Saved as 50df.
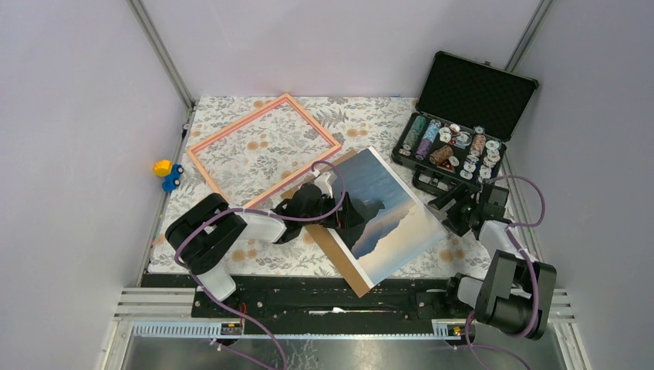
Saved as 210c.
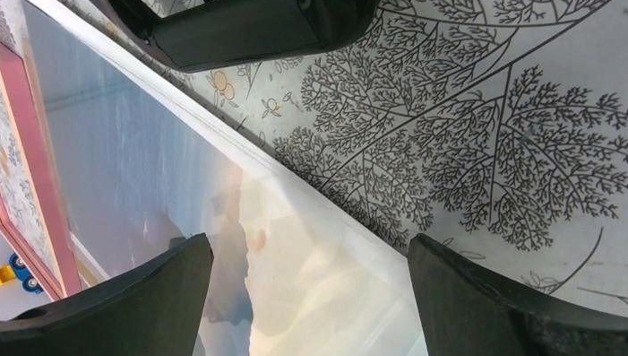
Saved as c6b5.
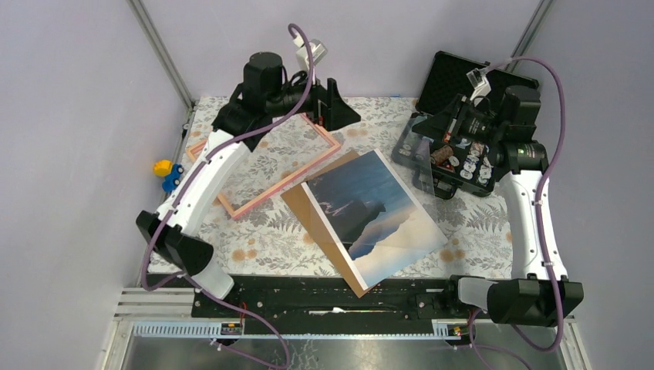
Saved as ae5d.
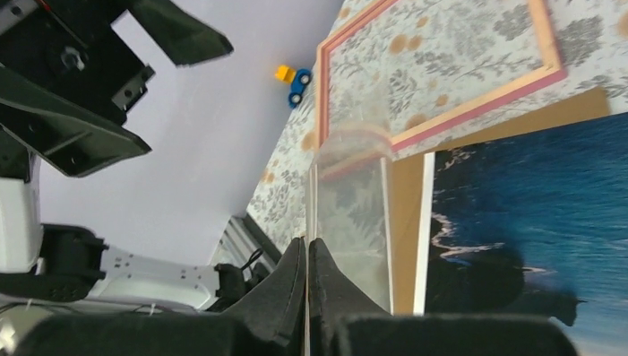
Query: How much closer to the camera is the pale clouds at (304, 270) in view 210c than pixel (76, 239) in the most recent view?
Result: 327mm
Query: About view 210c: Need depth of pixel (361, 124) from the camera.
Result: 152mm
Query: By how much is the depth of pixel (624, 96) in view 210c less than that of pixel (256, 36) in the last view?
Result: 780mm
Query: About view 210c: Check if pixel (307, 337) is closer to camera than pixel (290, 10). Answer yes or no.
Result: no
